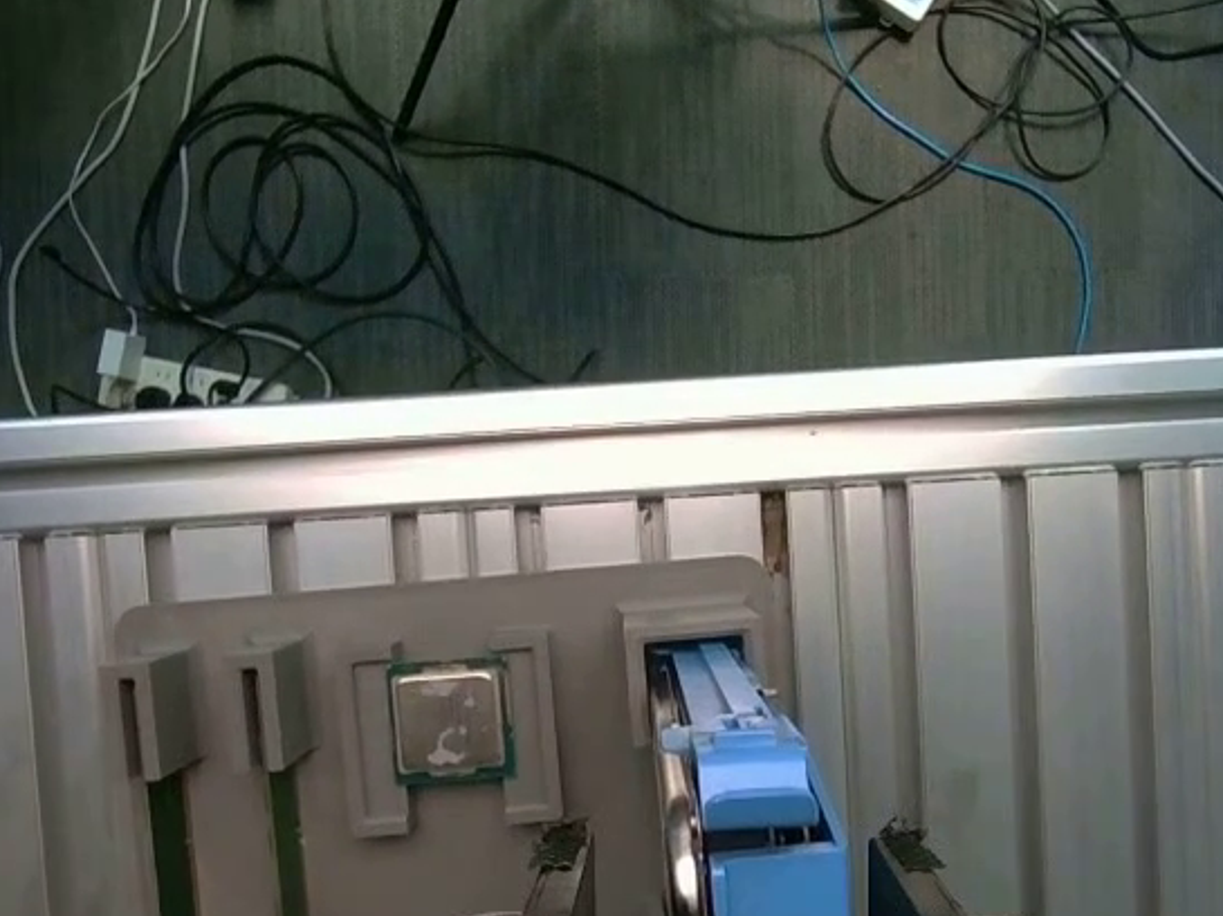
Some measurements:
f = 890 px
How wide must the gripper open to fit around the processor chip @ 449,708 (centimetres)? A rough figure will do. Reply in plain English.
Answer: Close to 3 cm.
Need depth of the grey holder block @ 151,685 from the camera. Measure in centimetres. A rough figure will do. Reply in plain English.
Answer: About 25 cm.
